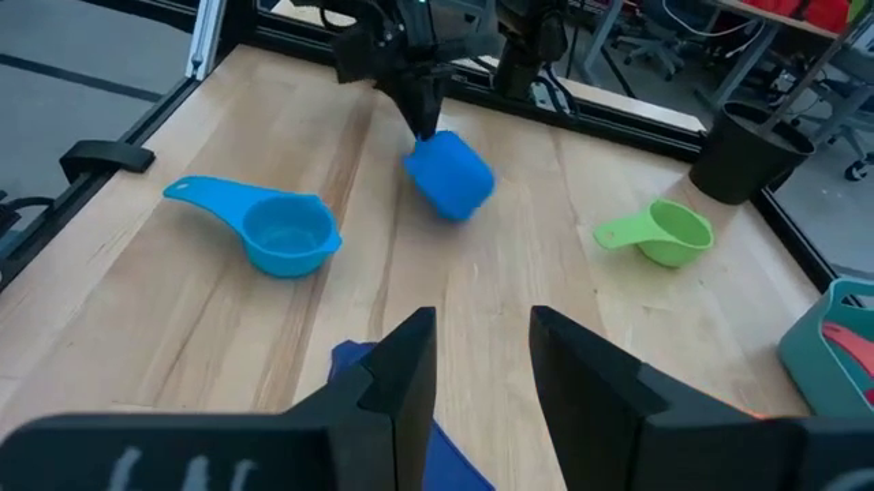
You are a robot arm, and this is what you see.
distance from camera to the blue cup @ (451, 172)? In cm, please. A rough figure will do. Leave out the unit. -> 38
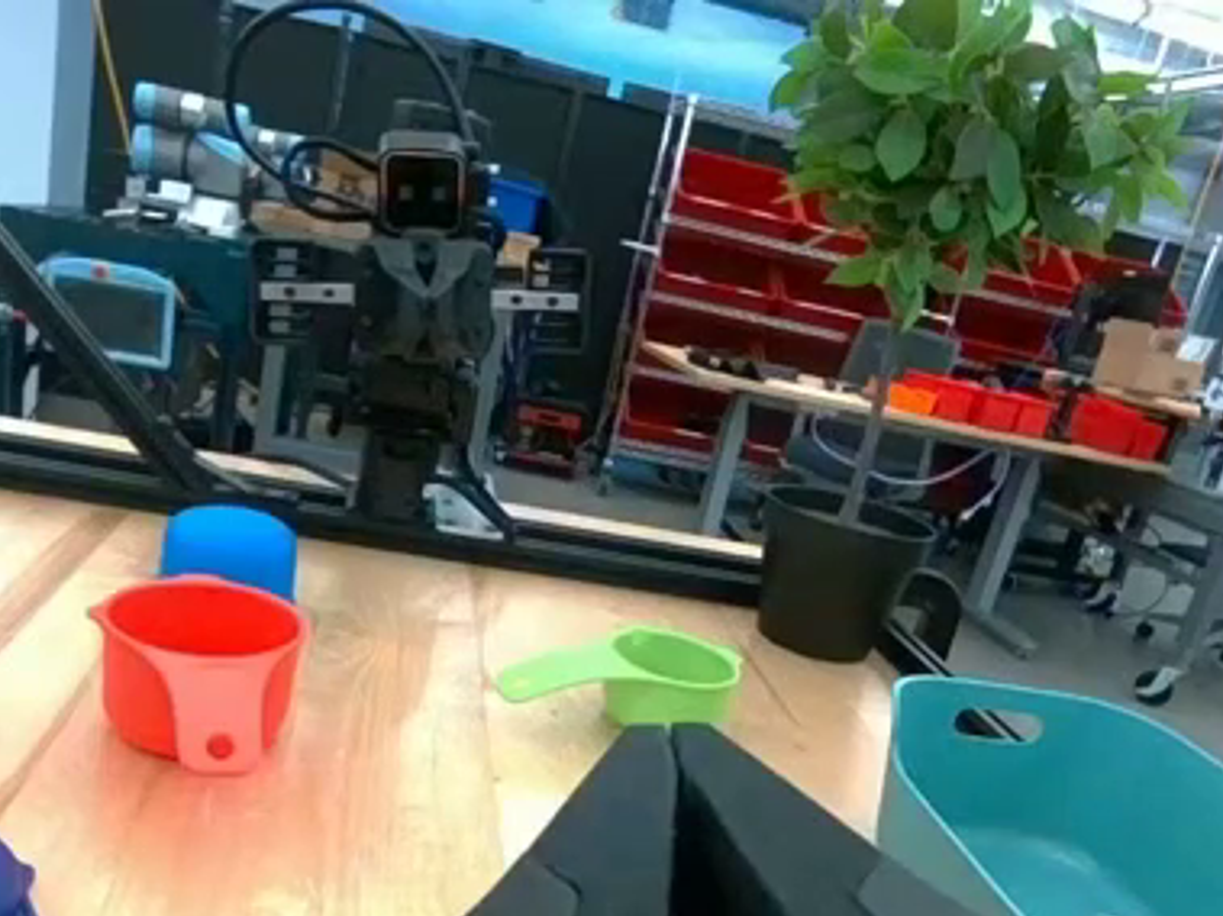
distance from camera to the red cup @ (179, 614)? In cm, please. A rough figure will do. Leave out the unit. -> 47
